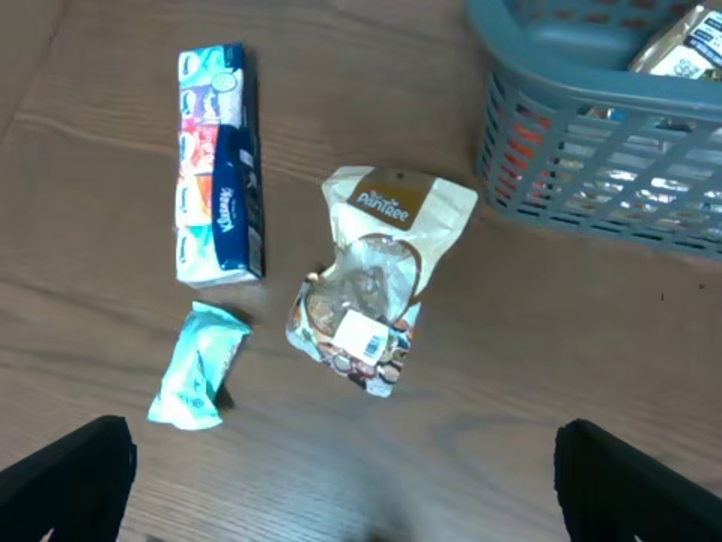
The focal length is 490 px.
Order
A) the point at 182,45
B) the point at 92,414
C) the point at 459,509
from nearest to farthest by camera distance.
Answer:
the point at 459,509
the point at 92,414
the point at 182,45

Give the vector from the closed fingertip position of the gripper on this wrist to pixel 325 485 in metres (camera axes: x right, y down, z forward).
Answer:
(-0.029, 0.167, 0.361)

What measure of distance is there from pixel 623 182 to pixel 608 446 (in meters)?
0.324

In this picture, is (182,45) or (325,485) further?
(182,45)

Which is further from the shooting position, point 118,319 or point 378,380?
point 118,319

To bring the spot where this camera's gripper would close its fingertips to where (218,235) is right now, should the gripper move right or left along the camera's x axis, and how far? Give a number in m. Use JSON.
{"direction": "left", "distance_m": 0.133}

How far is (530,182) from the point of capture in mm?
398

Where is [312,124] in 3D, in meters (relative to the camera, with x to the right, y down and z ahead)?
(-0.057, -0.169, 0.563)

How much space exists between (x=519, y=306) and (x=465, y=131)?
0.665ft

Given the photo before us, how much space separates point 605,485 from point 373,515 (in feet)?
1.364

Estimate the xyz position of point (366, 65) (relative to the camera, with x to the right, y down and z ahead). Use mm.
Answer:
(6, -244, 581)

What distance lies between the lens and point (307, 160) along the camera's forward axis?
0.549 metres

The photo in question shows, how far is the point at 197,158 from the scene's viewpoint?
1.594ft

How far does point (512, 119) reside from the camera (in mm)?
320

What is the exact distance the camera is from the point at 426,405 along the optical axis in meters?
0.470

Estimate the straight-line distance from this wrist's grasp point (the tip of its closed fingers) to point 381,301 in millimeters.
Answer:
384

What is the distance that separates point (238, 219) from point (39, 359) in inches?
10.55

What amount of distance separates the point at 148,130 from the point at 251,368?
315 millimetres

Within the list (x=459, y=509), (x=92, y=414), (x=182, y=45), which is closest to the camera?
(x=459, y=509)

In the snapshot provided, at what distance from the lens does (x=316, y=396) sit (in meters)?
0.479

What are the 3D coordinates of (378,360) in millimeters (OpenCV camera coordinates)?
(16, 86, 471)

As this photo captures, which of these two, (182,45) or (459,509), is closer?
(459,509)

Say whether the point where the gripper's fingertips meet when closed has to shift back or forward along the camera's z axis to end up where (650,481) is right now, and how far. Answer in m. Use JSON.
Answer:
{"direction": "back", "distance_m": 0.026}

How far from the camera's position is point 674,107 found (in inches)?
9.30

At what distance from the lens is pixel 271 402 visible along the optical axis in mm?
479

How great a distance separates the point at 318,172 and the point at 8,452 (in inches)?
17.13

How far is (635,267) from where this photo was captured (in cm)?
49.4
